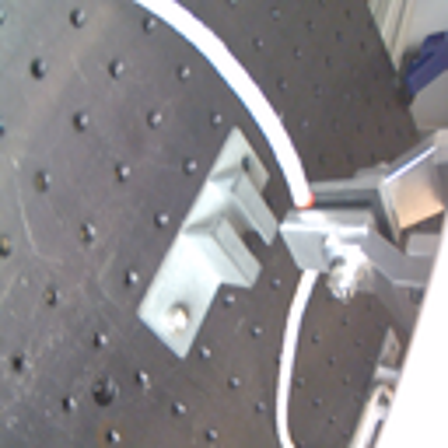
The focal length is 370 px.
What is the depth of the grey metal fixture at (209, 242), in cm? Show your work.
Physical size ≈ 3.7 cm
Edge pixels: (179, 227), (257, 267)
Size in pixels = √((257 − 179)² + (267 − 227)²) = 88 px
Distance from the camera = focal length × physical size ÷ size in pixels = 370 × 3.7 ÷ 88 = 15.6 cm
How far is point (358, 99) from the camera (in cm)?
26.3
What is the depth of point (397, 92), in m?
0.304
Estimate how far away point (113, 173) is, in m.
0.151
